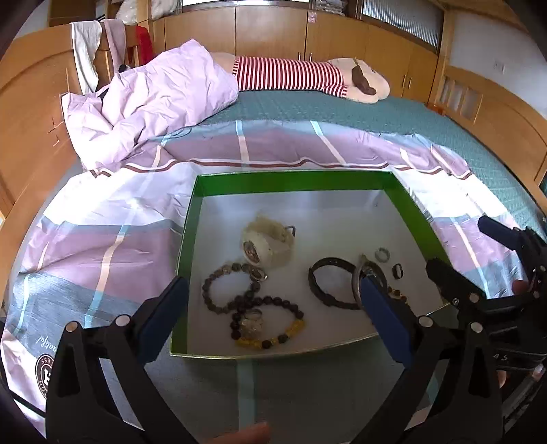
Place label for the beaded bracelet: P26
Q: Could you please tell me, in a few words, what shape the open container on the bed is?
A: Rectangular with rounded corners
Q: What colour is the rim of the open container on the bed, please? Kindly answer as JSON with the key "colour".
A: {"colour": "green"}
Q: What's the depth of the green bed cover at (376, 109) in this frame? No need to be exact. Reply in plain English.
A: The distance between the lens and the green bed cover at (376, 109) is 75 centimeters.
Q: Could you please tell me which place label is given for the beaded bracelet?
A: P26
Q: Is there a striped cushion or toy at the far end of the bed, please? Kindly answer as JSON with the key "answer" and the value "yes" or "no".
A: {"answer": "yes"}
Q: Please tell me whether the crumpled pink duvet at (153, 99) or the green box at (291, 179) is farther from the camera. Reply in plain English.
A: Of the two, the crumpled pink duvet at (153, 99) and the green box at (291, 179), the farther is the crumpled pink duvet.
Q: Determine the distance from the green box at (291, 179) to the crumpled pink duvet at (153, 99). No need to be exact. Reply in plain English.
A: The straight-line distance between the green box at (291, 179) and the crumpled pink duvet at (153, 99) is 48 centimeters.
